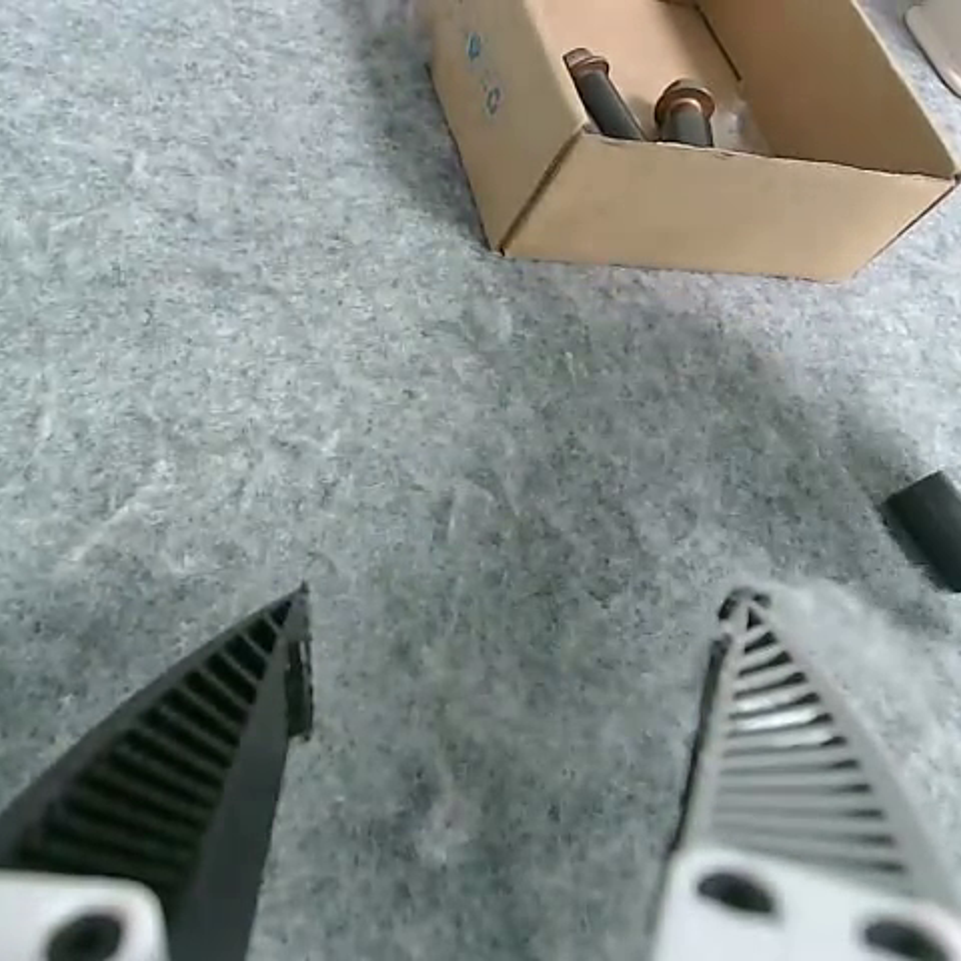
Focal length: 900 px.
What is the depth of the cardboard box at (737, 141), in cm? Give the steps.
Physical span ≈ 15.9 cm
Opposite edges: (455, 141), (943, 141)
Span in pixels = 943 - 455 = 488 px
Distance = focal length × physical span / span in pixels = 900 × 15.9 / 488 = 29.3 cm
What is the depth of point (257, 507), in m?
0.21
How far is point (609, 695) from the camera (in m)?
0.21
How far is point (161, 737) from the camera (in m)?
0.10
